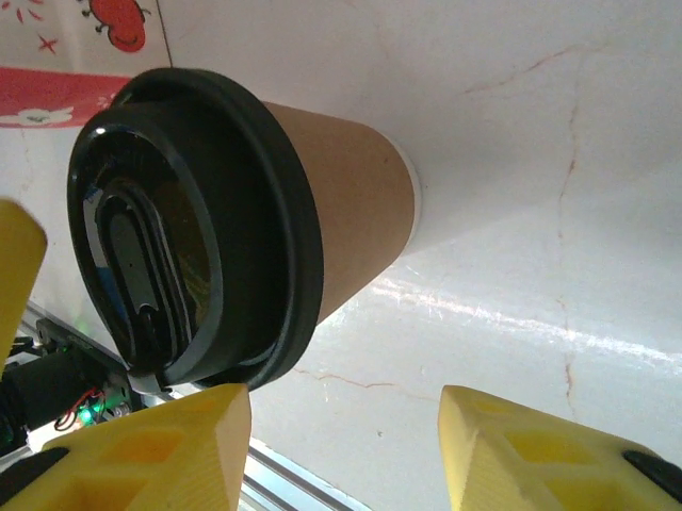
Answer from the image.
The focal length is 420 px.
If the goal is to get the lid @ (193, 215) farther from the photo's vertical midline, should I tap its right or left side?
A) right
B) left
A)
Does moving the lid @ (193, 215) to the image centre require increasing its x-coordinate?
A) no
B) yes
B)
